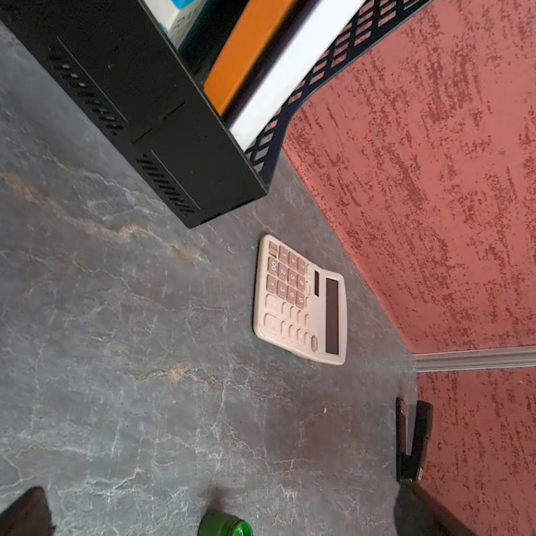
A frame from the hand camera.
Input: Would moving the gripper 100 mm in its pointing direction leave it still before the pink calculator @ (301, 300)?
Output: Yes
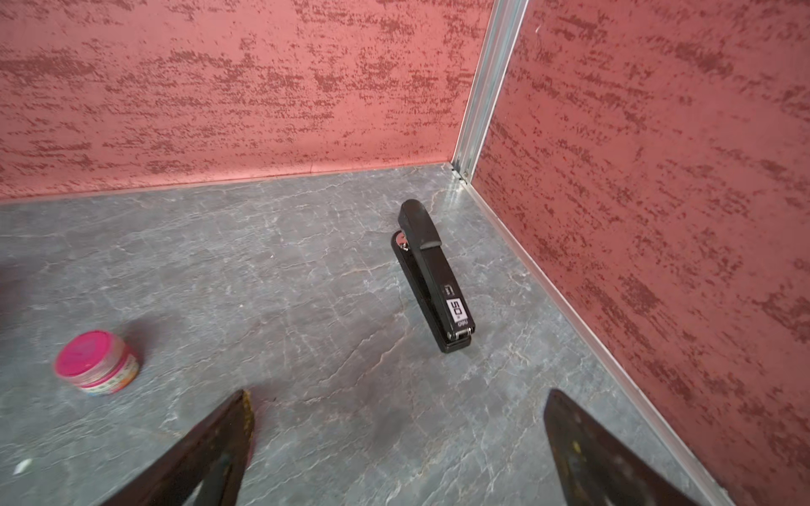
Input: Would moving the gripper 100 mm in its pointing direction leave it still before the stapler?
Output: Yes
